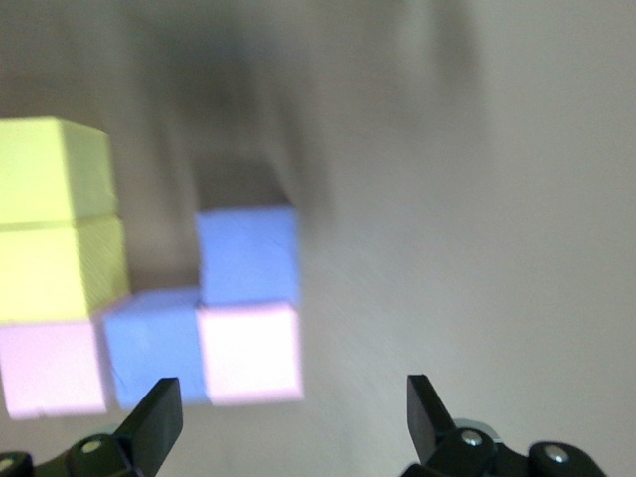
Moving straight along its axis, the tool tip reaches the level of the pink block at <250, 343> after 7 cm.
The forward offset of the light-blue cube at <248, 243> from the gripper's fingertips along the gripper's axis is 8 cm.
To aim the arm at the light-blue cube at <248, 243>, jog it 3 cm left and 5 cm up.
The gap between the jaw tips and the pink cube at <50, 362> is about 17 cm.
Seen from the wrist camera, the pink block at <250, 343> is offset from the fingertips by 3 cm left.
